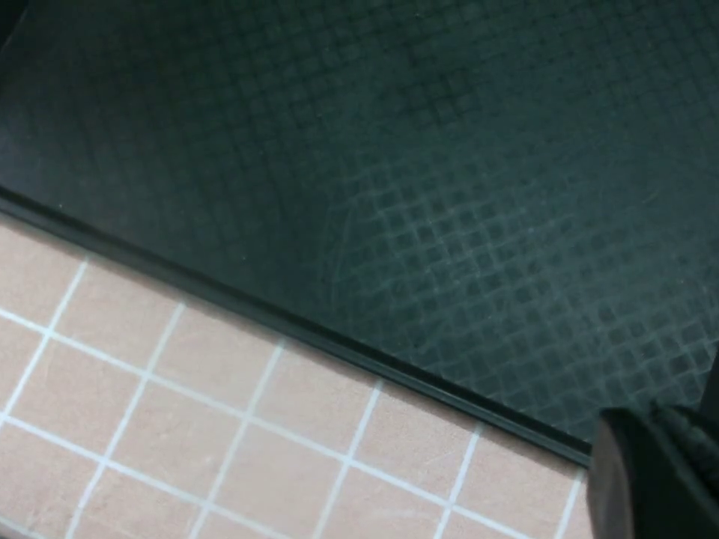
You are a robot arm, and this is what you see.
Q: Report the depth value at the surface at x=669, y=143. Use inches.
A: About 12.8 inches.
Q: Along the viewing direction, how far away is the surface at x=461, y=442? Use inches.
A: About 11.9 inches.
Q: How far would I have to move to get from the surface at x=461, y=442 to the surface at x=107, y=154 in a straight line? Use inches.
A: About 8.3 inches.
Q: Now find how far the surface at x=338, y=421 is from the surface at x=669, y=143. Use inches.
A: About 8.2 inches.
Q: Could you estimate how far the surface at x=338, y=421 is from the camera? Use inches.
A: About 12.0 inches.
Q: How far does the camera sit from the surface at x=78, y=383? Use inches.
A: About 12.2 inches.
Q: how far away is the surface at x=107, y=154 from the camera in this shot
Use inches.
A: About 13.0 inches.
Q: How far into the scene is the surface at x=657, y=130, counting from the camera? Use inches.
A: About 12.9 inches.
